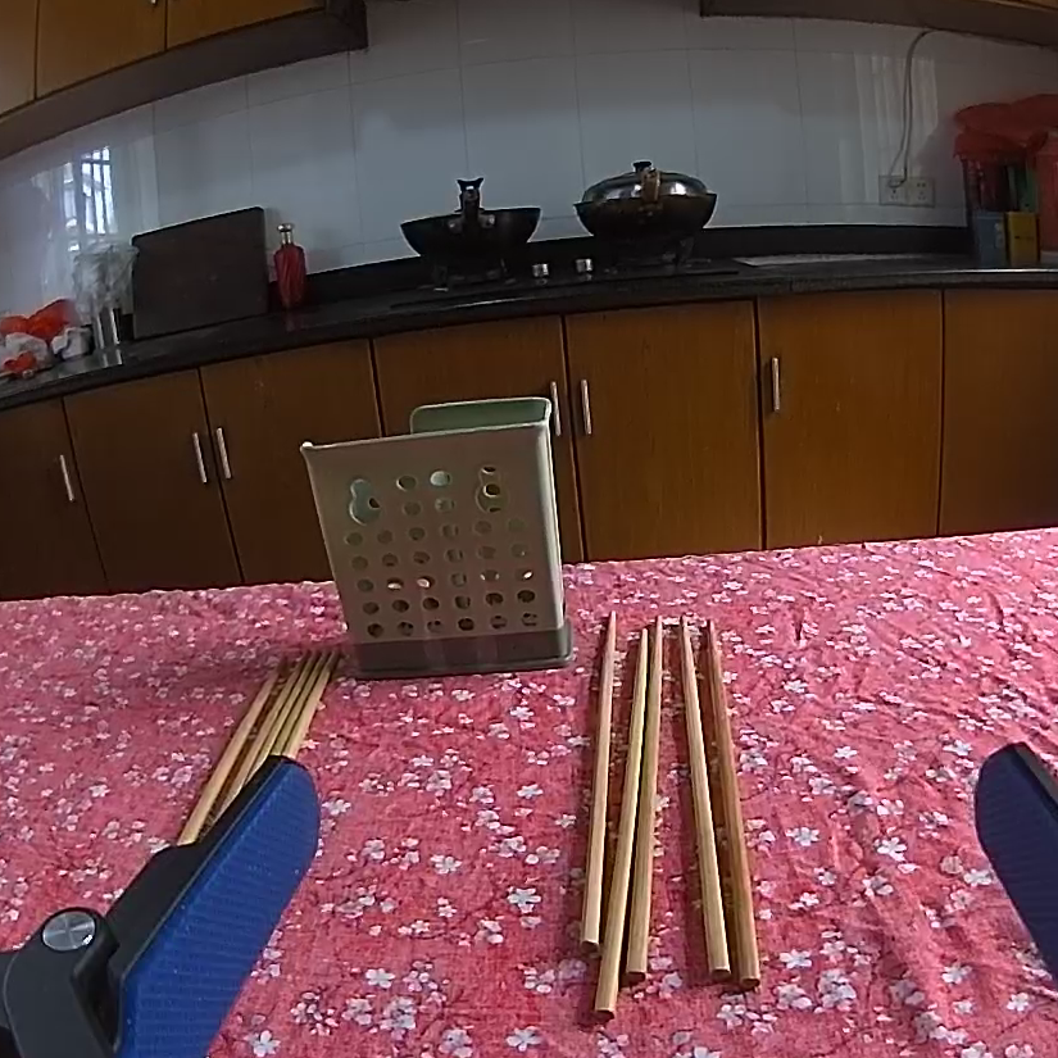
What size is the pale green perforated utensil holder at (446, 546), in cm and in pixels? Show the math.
Physical size ≈ 15.6 cm
Edge pixels: (425, 406), (448, 675)
Size in pixels = √((448 − 425)² + (675 − 406)²) = 270 px
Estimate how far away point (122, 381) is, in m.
1.378
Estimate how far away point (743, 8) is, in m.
1.705
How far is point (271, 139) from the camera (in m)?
1.746
